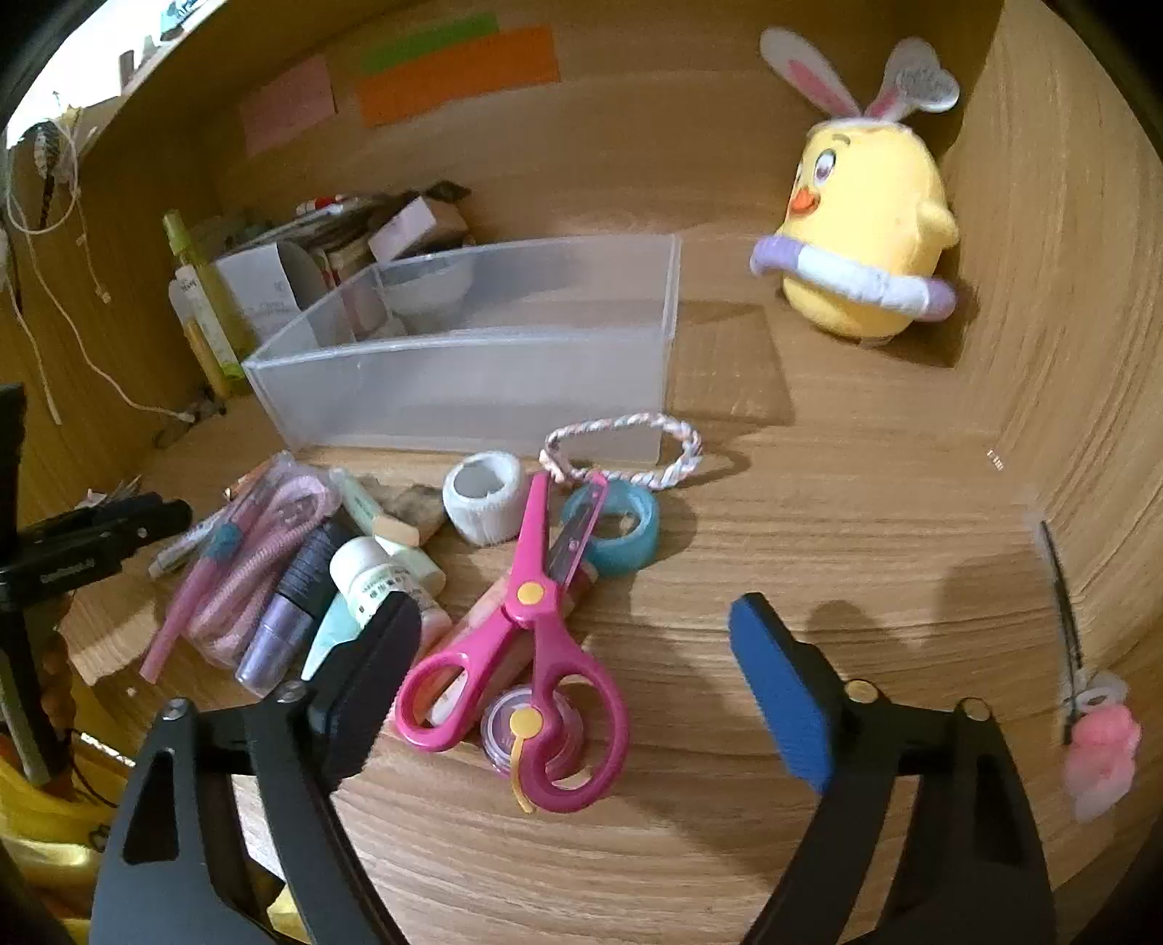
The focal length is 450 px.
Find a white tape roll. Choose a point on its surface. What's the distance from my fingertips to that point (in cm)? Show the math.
Where the fingertips would meet: at (576, 607), depth ≈ 12.9 cm
White tape roll: at (483, 502), depth ≈ 18.3 cm
Ahead = object depth - fingertip depth = 18.3 - 12.9 = 5.4 cm
Right of the fingertips ≈ -3.8 cm
Down from the fingertips ≈ -2.8 cm
Total distance = sqrt(ahead^2 + right^2 + down^2) = sqrt(5.4^2 + (-3.8)^2 + (-2.8)^2) = 7.2 cm
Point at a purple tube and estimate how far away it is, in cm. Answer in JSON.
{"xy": [291, 610], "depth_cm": 15.8}
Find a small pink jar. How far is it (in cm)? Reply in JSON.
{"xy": [496, 734], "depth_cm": 12.2}
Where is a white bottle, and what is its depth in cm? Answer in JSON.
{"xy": [379, 574], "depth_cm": 15.1}
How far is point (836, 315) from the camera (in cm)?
25.6
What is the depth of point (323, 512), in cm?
19.7
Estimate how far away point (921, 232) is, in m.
0.182
